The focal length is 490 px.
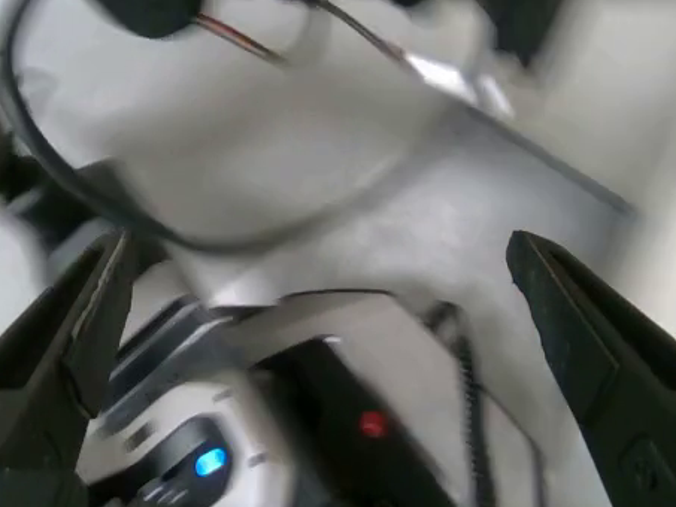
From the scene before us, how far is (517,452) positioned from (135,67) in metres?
0.752

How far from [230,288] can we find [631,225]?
2.210ft

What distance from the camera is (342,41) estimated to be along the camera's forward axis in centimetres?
77.7

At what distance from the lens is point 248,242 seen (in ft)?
3.147

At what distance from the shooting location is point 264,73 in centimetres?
73.9

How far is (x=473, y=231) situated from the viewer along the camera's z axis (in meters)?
0.888

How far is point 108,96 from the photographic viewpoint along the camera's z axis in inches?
25.80

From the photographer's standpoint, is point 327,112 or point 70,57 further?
point 327,112

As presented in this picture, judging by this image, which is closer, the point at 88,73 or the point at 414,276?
the point at 88,73

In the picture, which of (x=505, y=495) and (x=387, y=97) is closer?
(x=505, y=495)

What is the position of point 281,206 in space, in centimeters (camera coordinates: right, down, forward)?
(-11.2, -9.1, 94.2)

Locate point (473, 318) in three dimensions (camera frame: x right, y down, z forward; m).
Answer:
(0.215, 0.104, 0.808)

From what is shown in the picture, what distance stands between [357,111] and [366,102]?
0.022 m

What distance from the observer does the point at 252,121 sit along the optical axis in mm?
781

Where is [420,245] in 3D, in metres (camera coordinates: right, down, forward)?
(0.145, -0.015, 0.900)

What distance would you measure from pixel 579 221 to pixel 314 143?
17.82 inches

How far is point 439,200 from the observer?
93.7cm

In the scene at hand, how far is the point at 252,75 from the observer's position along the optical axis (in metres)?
0.729

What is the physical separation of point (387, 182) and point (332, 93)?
0.228 meters

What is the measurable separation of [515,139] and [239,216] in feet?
1.620

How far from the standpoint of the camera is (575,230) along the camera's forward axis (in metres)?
0.821
